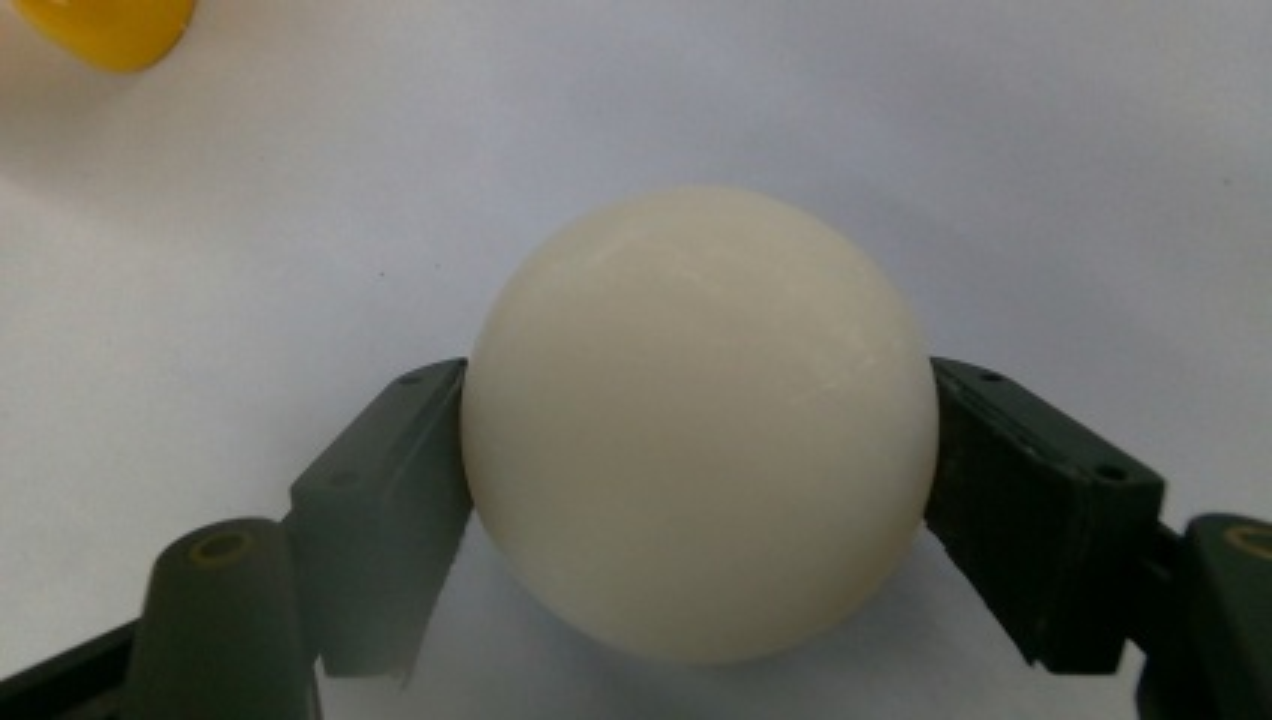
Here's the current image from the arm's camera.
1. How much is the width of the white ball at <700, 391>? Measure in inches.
2.3 in
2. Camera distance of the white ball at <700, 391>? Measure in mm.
72 mm
